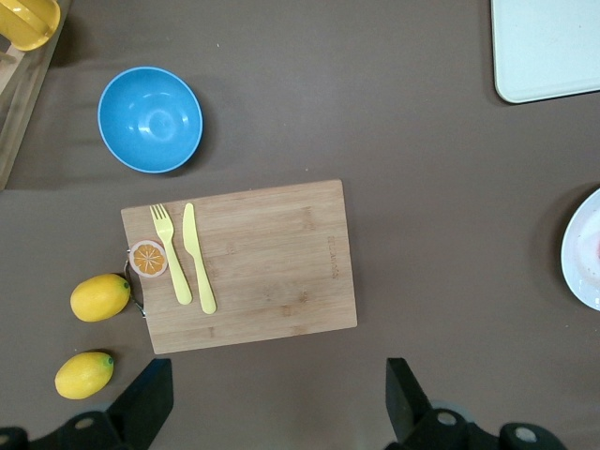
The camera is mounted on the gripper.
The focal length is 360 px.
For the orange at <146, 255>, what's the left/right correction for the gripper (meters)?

It's 0.225m left.

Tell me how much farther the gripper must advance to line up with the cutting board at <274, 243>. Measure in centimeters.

Roughly 39.0cm ahead of the tips.

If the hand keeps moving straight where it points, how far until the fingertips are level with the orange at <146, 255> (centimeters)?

I'd say 38.0cm.

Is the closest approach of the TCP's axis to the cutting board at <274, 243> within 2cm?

no

